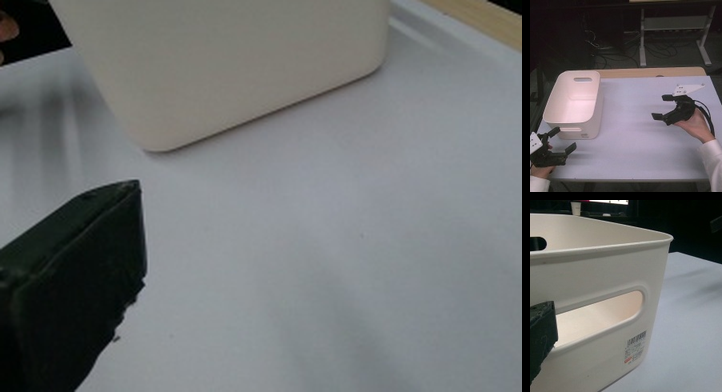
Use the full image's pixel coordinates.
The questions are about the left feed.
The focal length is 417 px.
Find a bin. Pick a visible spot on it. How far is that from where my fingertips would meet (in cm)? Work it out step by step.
Where the fingertips would meet: at (338, 186), depth ≈ 11.2 cm
Bin: at (217, 29), depth ≈ 28.3 cm
Ahead = object depth - fingertip depth = 28.3 - 11.2 = 17.1 cm
Right of the fingertips ≈ -6.9 cm
Down from the fingertips ≈ -9.7 cm
Total distance = sqrt(ahead^2 + right^2 + down^2) = sqrt(17.1^2 + (-6.9)^2 + (-9.7)^2) = 20.8 cm
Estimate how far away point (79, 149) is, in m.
0.363
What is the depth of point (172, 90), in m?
0.299
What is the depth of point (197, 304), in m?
0.241
